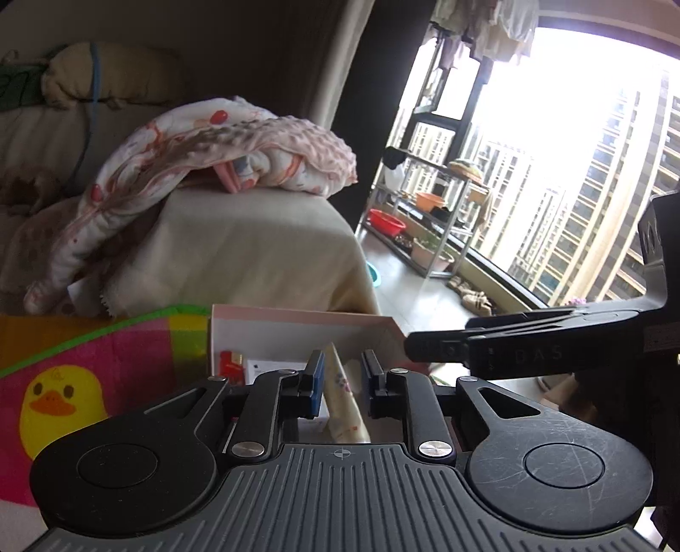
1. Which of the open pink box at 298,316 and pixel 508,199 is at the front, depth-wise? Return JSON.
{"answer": "open pink box at 298,316"}
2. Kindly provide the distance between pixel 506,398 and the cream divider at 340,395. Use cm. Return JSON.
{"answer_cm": 21.5}
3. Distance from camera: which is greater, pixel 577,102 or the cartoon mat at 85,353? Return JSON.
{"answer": "pixel 577,102"}
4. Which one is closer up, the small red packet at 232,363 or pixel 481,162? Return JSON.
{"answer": "small red packet at 232,363"}
